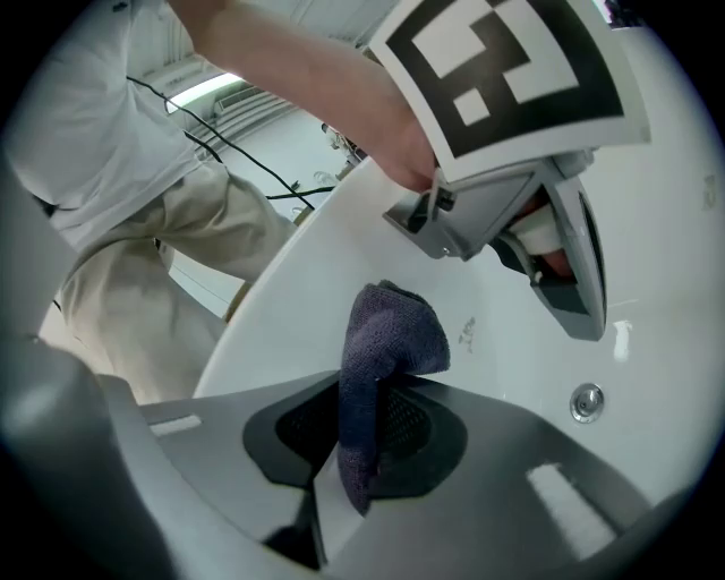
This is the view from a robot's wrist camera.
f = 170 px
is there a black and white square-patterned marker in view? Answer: yes, there's one near the top right.
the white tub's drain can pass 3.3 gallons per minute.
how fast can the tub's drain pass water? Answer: it can pass 3.3 gallons per minute.
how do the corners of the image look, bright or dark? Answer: dark, nearly black
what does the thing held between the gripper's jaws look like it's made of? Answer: it looks like soft, fuzzy fabric, maybe terry cloth.
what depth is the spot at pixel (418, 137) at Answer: About 66 mm.
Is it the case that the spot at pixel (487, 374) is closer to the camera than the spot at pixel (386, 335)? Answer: No.
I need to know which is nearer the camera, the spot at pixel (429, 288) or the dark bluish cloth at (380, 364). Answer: The dark bluish cloth at (380, 364).
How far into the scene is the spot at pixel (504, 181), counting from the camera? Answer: About 41 mm.
